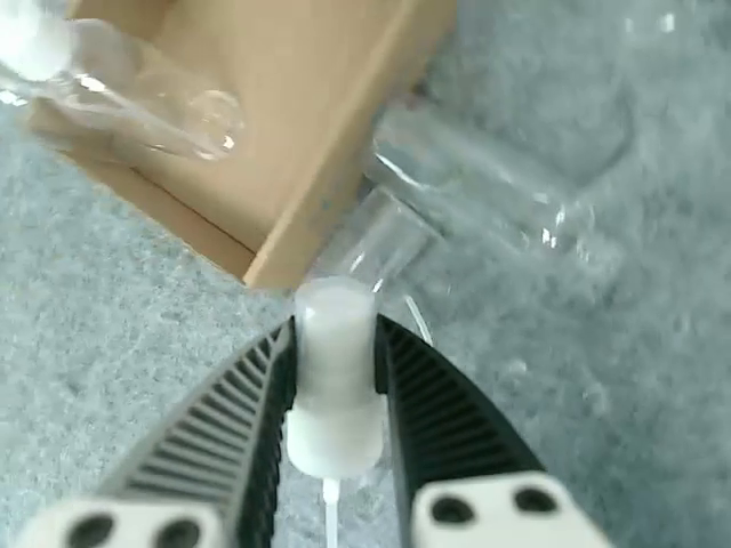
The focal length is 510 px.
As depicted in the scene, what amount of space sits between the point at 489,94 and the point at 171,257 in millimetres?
200

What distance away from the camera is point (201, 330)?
300 millimetres

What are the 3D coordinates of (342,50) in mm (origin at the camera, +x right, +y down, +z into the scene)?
(-12, -121, 273)

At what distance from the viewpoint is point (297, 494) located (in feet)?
0.913

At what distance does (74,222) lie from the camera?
0.332 meters

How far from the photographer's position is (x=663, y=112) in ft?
0.677

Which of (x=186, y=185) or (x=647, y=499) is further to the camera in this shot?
(x=186, y=185)

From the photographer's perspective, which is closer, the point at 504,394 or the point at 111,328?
the point at 504,394

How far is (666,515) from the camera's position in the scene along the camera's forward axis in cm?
21.5

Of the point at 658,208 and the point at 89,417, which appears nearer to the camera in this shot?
the point at 658,208

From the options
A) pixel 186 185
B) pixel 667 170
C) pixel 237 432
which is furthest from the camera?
pixel 186 185

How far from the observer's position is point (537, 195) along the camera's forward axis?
222 millimetres

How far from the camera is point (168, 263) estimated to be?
30.8 cm

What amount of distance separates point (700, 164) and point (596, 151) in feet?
0.127

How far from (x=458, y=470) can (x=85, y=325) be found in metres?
0.312

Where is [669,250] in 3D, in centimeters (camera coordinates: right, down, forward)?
(12.3, -1.2, 20.9)

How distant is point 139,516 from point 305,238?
0.175 meters

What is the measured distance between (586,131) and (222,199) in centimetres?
19.5

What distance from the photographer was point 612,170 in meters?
0.213

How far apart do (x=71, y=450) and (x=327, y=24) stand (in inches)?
11.98

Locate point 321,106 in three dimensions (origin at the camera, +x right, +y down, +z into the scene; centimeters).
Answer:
(-2.3, -9.4, 27.9)

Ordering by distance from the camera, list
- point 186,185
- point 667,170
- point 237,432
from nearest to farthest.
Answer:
point 237,432
point 667,170
point 186,185

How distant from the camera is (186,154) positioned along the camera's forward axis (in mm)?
301
